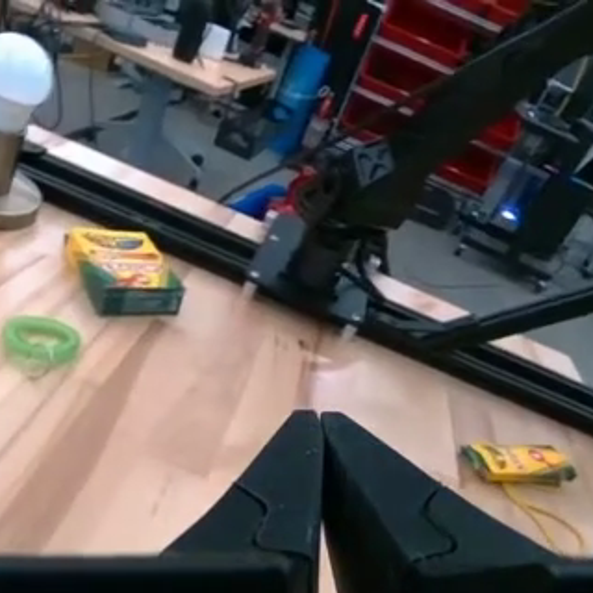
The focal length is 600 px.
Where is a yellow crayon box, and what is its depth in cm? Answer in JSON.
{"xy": [115, 258], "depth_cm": 51.2}
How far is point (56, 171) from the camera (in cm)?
63.8
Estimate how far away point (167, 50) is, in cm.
176.7
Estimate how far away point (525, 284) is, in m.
3.665
